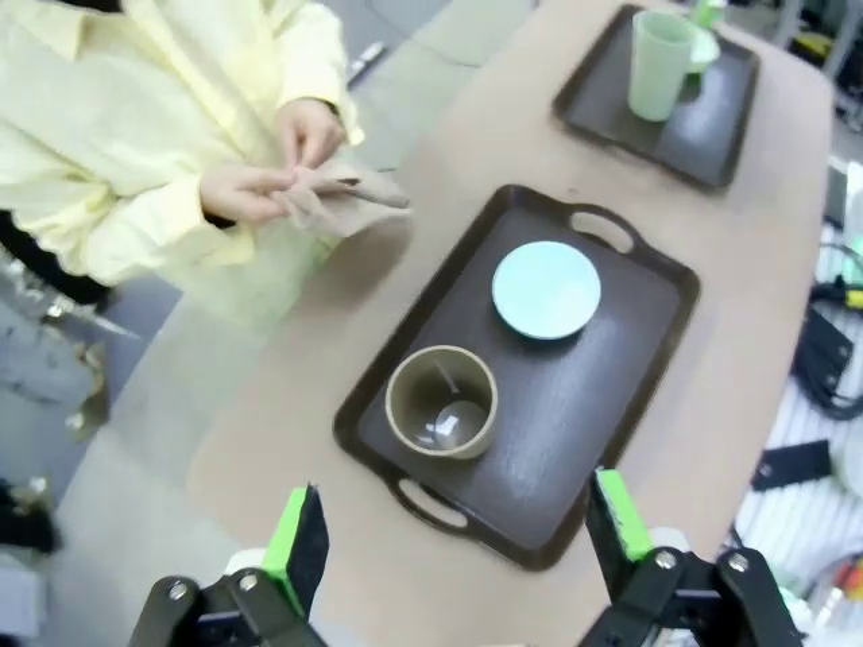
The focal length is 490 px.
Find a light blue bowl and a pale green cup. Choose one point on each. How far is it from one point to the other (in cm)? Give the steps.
Light blue bowl: at (546, 290), depth: about 51.1 cm
Pale green cup: at (651, 104), depth: about 60.1 cm
Gap across the image: about 34.2 cm
Depth gap = 60.1 - 51.1 = 9.0 cm
Total distance = sqrt(gap across the image^2 + depth gap^2) = sqrt(34.2^2 + 9.0^2) = 35.4 cm
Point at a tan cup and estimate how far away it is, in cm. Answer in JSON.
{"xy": [441, 391], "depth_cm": 47.5}
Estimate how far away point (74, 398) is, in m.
1.500
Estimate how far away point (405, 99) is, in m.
2.001
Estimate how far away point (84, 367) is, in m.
1.548
